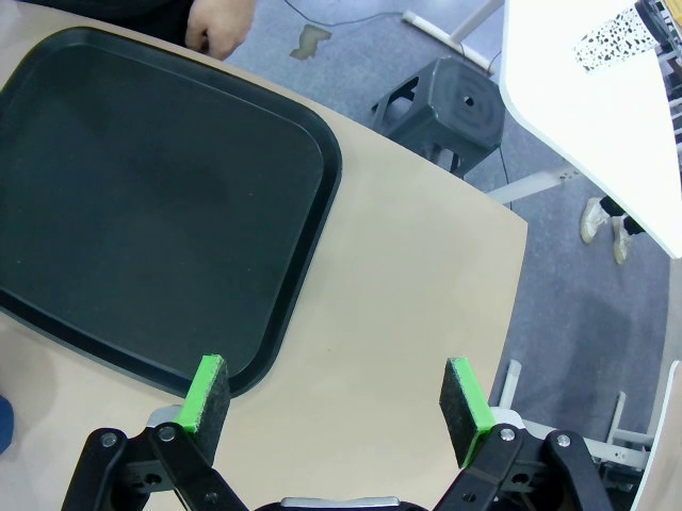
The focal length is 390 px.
depth from camera for point 291,15
=> approximately 122.2 cm
I want the one farther from the camera, point 598,82 or point 46,103.
=> point 598,82
Is point 369,400 farther from the camera than point 628,286, or is it the other way around?
=> point 628,286
Estimate depth: point 457,35.
=> approximately 139.8 cm
Checking: how far is point 644,114 from my camera right now?
=> approximately 59.9 cm
Distance between point 291,15 and point 598,82 please
=> approximately 111.5 cm
